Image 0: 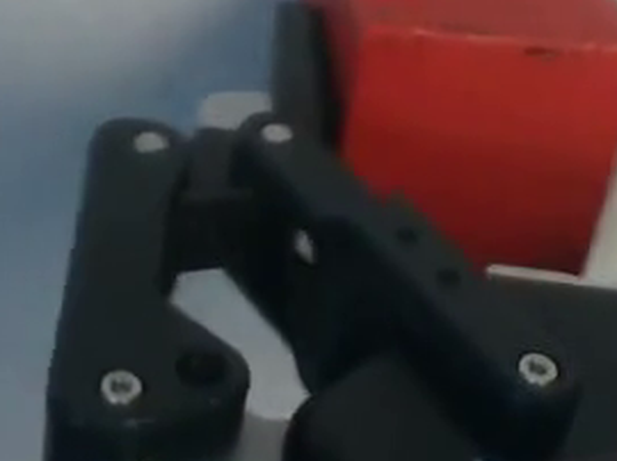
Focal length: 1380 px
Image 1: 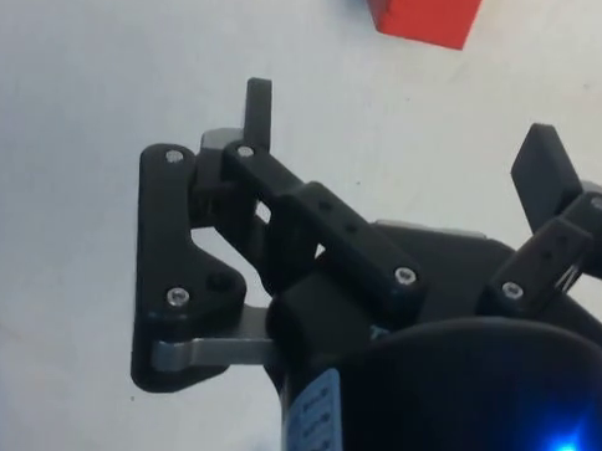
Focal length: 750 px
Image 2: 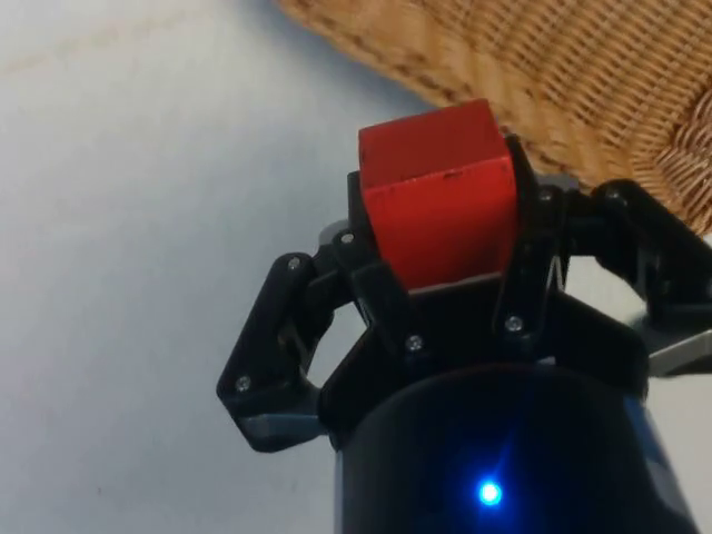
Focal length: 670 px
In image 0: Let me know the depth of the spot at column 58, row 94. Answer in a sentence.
I'd estimate 26.7 centimetres.

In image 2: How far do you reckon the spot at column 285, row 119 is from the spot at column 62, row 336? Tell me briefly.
Straight line: 19.7 centimetres.

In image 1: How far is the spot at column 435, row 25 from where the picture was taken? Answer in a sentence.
It's roughly 39.6 centimetres from the lens.

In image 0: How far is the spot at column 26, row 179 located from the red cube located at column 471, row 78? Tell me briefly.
About 11.2 centimetres apart.

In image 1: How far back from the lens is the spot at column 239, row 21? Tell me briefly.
Looks like 44.3 centimetres.

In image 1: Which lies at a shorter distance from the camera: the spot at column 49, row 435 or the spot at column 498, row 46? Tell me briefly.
Closer: the spot at column 498, row 46

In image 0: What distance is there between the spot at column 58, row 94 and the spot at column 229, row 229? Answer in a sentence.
That's roughly 9.3 centimetres.

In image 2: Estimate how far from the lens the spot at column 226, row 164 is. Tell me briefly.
Roughly 39.2 centimetres from the viewpoint.

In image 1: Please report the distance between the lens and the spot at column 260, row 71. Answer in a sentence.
I'd say 46.3 centimetres.

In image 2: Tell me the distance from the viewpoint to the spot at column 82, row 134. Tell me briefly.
Looks like 37.4 centimetres.

